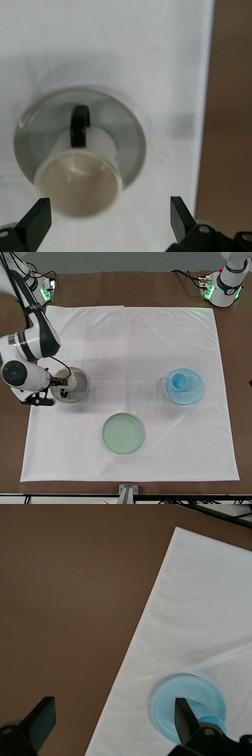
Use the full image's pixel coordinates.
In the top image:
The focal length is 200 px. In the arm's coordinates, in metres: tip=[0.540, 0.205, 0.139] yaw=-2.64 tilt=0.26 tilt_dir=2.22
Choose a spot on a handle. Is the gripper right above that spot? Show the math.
Handle: pixel (80, 125)
Going straight down, the gripper lands at: (111, 136)
Gap right in the image ≈ -0.032 m
Gap up in the image ≈ 0.040 m
Image right, in the arm's axes = (cos(yaw), sin(yaw)) = (cos(-2.64), sin(-2.64)) = (-0.877, -0.481)
Image up, in the arm's axes = (-sin(yaw), cos(yaw)) = (0.481, -0.877)
Move = gap right × image right + gap up × image up = -0.032 × (-0.877, -0.481) + 0.040 × (0.481, -0.877) = (0.047, -0.020) m
New position = tip + move = (0.540, 0.205) + (0.047, -0.020) = (0.587, 0.185) m
Length of the move = √(0.047² + (-0.020)²) = 0.051 m
Lined up (within 0.02 m)? 0.051 ≥ 0.02, so no
